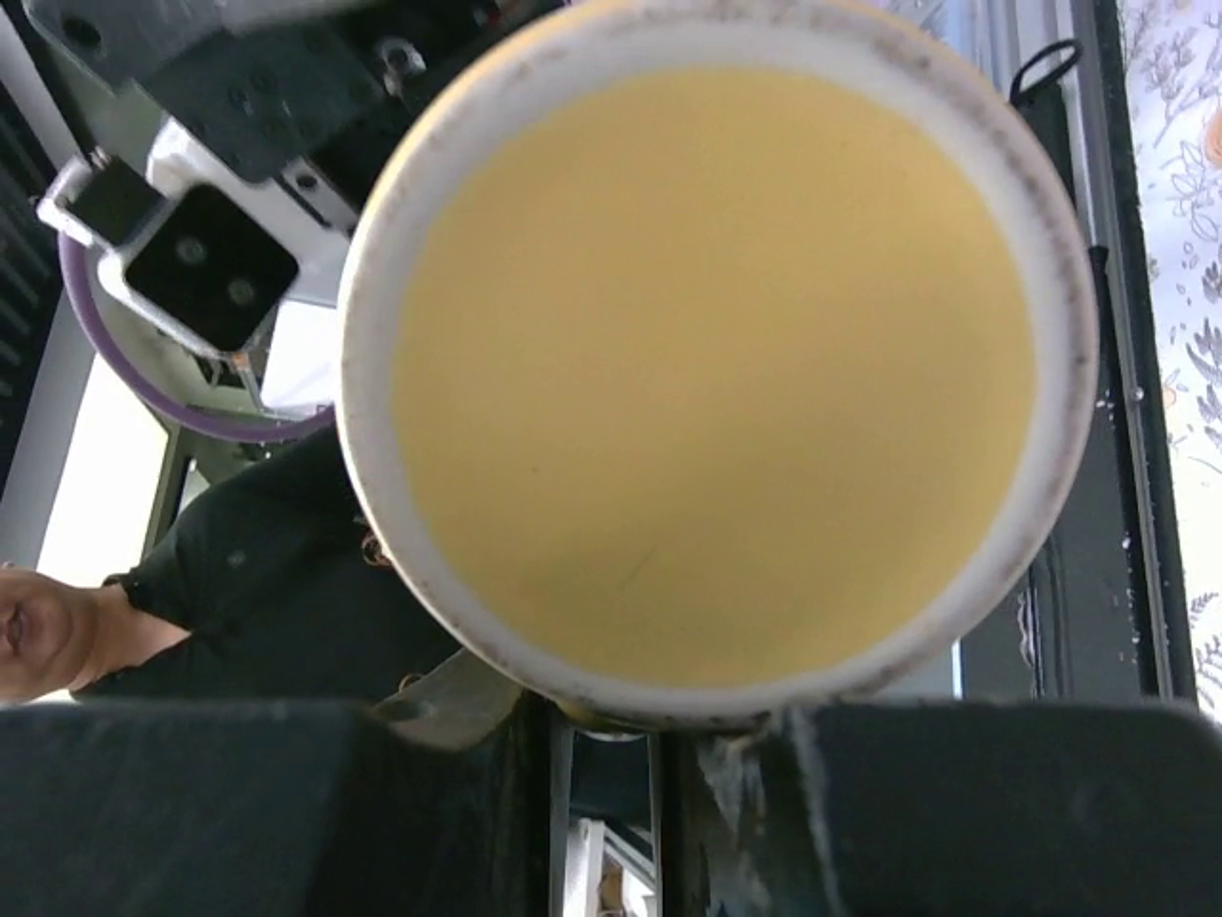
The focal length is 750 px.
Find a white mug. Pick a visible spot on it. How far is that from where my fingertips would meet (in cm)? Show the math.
Where the fingertips would meet: at (609, 564), depth ≈ 14.9 cm
White mug: at (596, 46), depth ≈ 7.0 cm
Ahead = object depth − fingertip depth = 7.0 − 14.9 = -7.9 cm
Right of the fingertips ≈ 0.0 cm
Down from the fingertips ≈ -5.9 cm
Distance = √(ahead² + right² + down²) = √((-7.9)² + 0.0² + (-5.9)²) = 9.9 cm
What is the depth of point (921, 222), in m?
0.08
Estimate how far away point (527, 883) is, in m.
0.07
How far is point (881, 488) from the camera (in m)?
0.08
